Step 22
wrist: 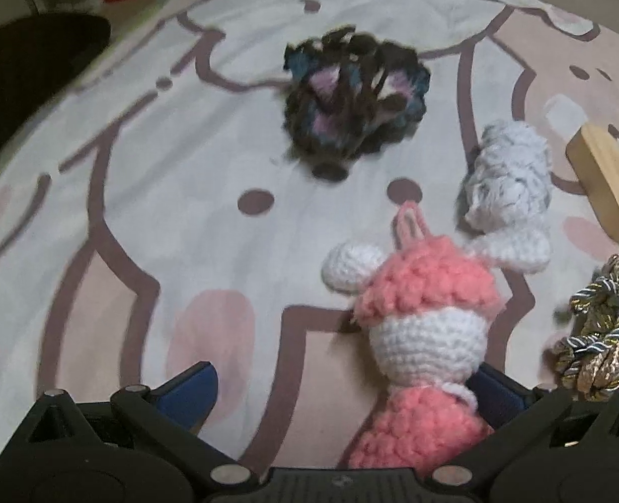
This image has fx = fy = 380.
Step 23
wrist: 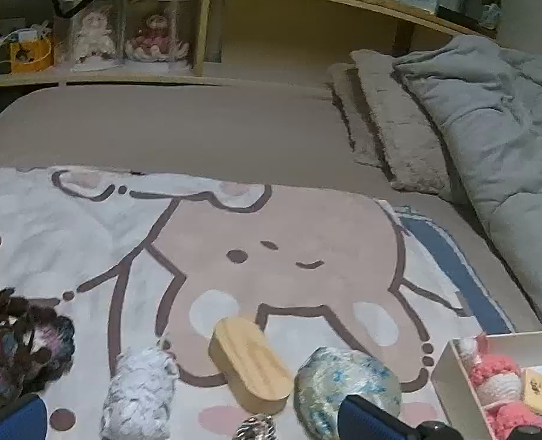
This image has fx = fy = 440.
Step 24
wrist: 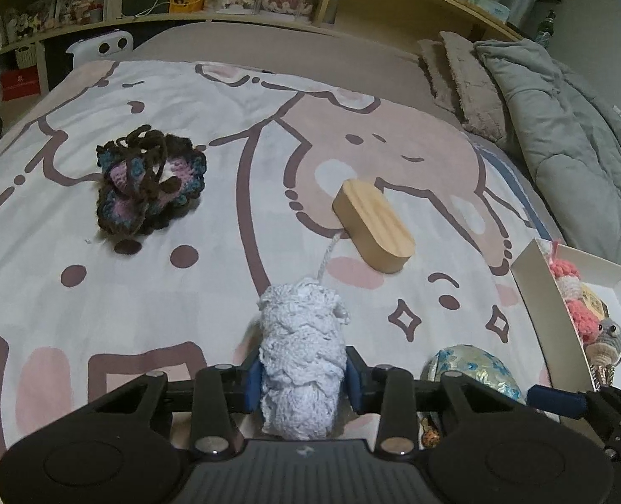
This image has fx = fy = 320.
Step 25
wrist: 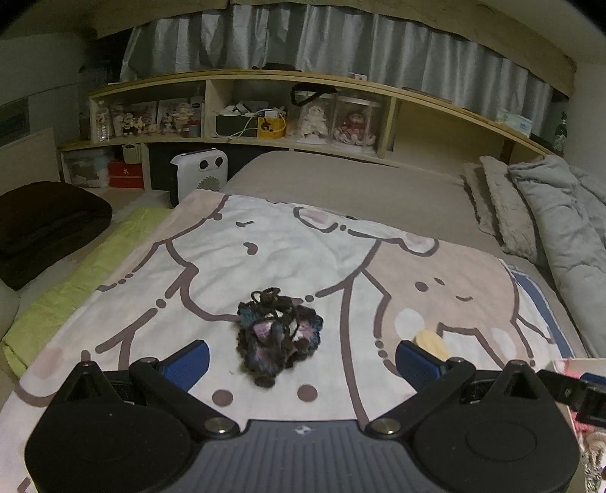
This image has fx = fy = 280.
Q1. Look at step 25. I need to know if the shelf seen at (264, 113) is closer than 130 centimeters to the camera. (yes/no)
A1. Yes

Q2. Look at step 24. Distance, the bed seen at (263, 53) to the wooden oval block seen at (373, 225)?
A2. I get 54.4 centimeters.

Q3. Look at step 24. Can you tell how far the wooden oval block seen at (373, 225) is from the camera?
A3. Close to 24.9 centimeters.

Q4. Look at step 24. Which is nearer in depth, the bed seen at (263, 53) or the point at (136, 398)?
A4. I'd say the point at (136, 398).

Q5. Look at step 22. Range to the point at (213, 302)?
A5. It's about 16.9 centimeters away.

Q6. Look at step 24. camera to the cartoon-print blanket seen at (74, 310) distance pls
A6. 15.0 centimeters from the camera.

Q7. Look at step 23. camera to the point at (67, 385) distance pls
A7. Close to 29.3 centimeters.

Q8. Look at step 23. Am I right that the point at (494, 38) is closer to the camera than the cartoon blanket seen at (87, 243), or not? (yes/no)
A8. No

